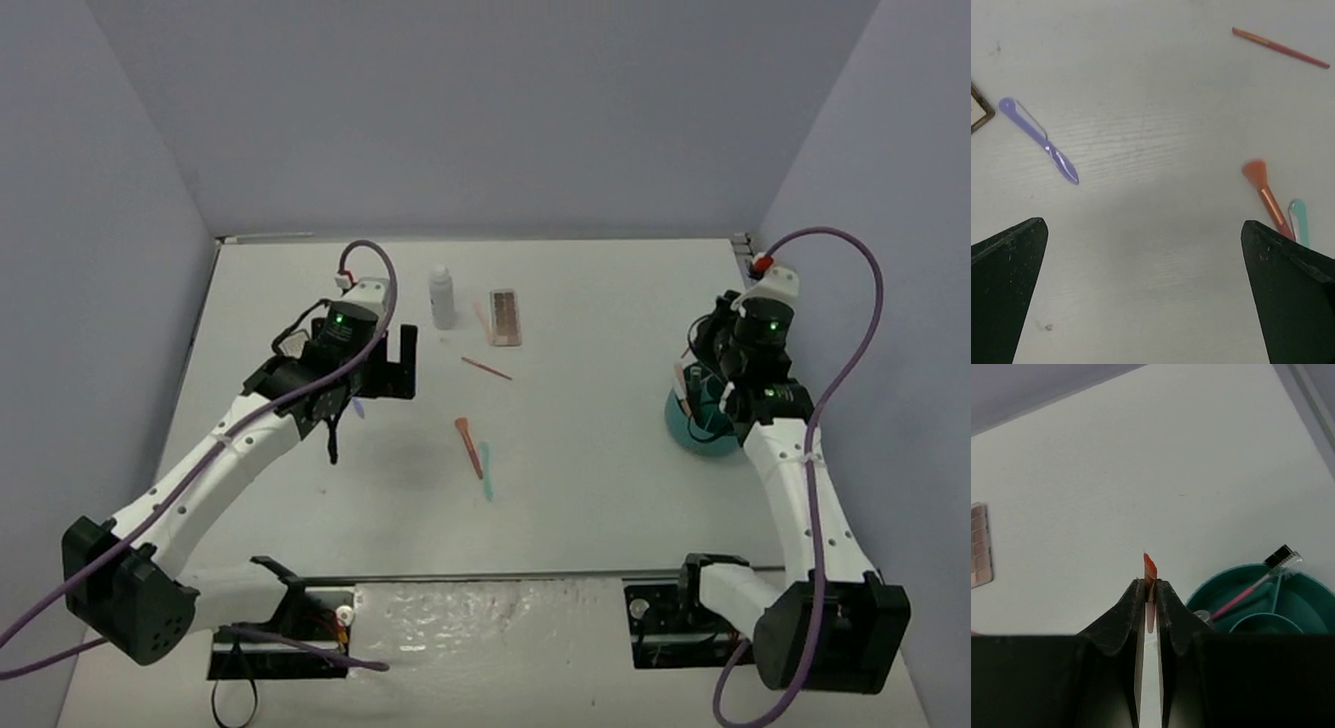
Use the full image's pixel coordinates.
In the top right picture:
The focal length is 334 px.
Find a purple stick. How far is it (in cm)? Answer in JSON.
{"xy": [1039, 139], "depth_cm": 31.8}
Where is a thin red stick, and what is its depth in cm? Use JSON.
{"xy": [1280, 48], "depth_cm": 32.3}
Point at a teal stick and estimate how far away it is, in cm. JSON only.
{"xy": [1298, 220], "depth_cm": 33.4}
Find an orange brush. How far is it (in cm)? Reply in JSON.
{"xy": [1266, 195], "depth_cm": 32.7}
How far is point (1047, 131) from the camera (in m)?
0.318
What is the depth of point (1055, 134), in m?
0.319
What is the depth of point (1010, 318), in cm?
11.4
